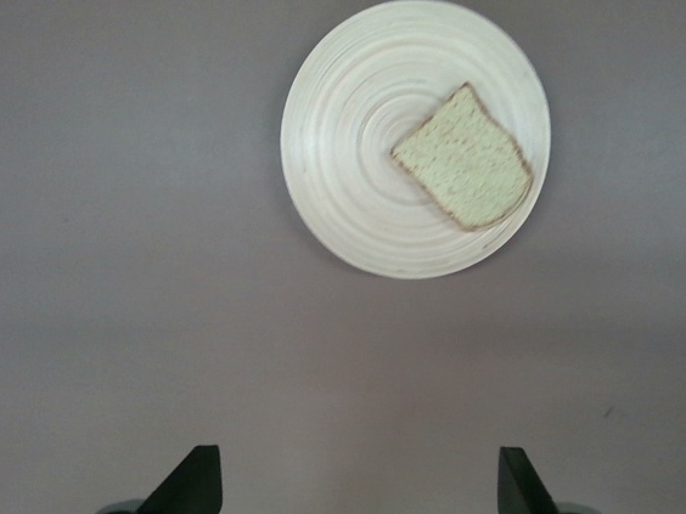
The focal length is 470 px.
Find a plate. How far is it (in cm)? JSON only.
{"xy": [387, 67], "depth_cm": 53.4}
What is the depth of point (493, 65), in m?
0.523
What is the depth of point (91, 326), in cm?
61.5
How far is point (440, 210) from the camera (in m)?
0.572
